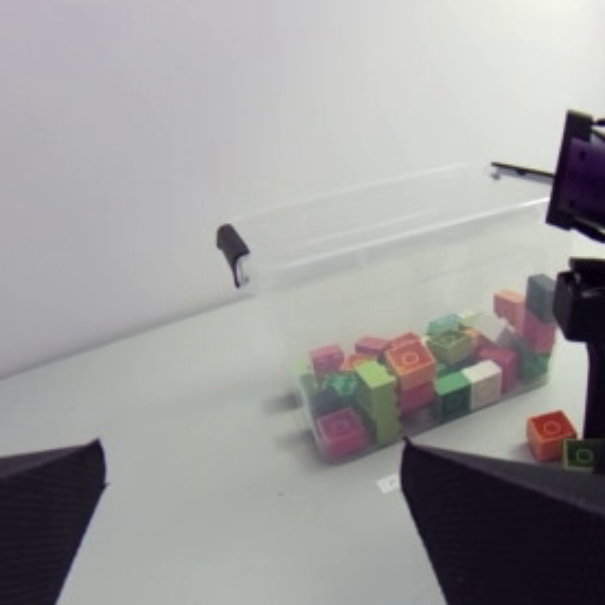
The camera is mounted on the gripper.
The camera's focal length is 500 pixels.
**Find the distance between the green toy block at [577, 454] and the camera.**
291 mm

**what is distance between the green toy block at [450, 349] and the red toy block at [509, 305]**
60 mm

